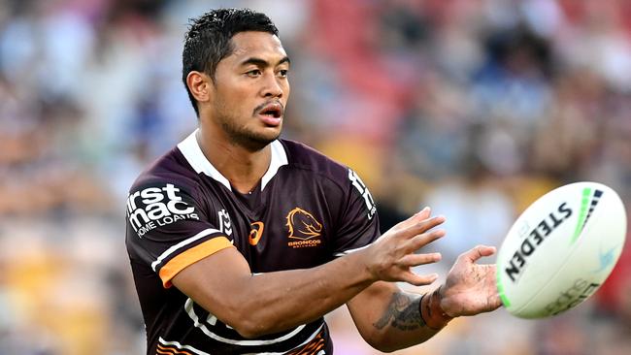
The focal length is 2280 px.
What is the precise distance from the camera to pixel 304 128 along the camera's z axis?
66.0 ft

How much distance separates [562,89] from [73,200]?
6712mm

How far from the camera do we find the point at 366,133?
842 inches

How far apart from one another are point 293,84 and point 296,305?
40.4ft

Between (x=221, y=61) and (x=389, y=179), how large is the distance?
905cm

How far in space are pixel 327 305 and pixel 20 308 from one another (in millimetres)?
8931

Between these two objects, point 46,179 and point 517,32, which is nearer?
point 46,179

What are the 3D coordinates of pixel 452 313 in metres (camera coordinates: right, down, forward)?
(0.57, 0.57, 9.45)

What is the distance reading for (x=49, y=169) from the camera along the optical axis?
60.4ft

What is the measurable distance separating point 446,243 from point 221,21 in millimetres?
9155

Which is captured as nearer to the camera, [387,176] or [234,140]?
[234,140]

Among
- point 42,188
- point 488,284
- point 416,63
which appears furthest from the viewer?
point 416,63

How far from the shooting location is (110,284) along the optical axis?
57.0ft

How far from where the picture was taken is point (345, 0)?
76.9ft

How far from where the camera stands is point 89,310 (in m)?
17.3

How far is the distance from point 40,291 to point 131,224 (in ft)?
25.8

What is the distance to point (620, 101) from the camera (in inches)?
930

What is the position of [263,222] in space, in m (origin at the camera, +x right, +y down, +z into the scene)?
(-0.23, 0.20, 10.00)

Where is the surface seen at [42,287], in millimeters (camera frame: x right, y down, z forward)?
(-2094, 844, 17469)

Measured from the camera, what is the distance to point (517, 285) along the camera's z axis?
8719mm

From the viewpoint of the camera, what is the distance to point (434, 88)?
72.2 ft

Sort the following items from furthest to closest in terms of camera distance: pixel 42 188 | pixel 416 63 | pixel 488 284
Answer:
pixel 416 63 → pixel 42 188 → pixel 488 284

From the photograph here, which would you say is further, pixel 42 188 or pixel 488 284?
pixel 42 188
